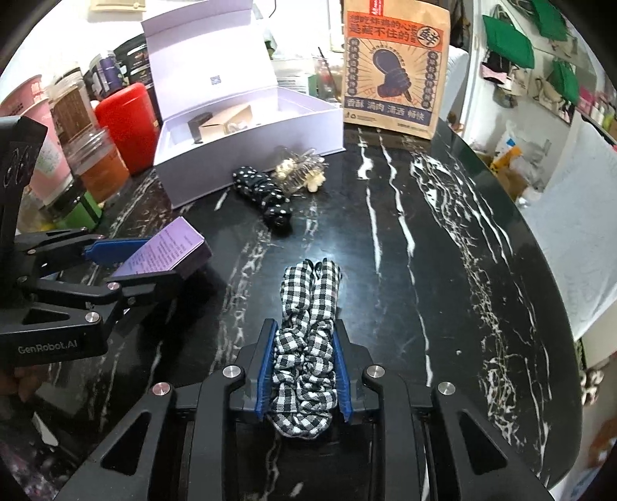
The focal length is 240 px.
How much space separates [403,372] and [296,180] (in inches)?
7.23

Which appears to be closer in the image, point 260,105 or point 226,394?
point 226,394

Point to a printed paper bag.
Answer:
(395,66)

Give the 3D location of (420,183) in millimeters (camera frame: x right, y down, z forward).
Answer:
(130, -89, 232)

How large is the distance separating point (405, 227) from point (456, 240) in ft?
0.165

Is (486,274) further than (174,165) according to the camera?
No

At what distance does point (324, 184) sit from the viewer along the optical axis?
0.774ft

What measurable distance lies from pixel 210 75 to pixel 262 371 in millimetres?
470

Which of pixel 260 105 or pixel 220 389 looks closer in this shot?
pixel 220 389

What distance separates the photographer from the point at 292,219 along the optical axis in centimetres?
20.7

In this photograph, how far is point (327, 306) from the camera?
0.110 meters

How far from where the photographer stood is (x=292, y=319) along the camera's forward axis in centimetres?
10.8

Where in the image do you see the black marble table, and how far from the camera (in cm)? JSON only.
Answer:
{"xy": [444, 246], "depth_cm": 17.7}

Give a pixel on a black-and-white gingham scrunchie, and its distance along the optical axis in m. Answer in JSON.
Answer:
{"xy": [307, 327], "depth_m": 0.102}

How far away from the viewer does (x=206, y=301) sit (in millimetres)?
162

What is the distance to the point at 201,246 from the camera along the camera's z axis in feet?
0.461

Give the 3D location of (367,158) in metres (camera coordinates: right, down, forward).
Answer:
(0.078, -0.129, 0.266)

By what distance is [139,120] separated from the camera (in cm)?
25.9

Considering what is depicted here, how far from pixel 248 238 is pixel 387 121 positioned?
290 millimetres

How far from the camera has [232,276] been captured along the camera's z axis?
0.174m
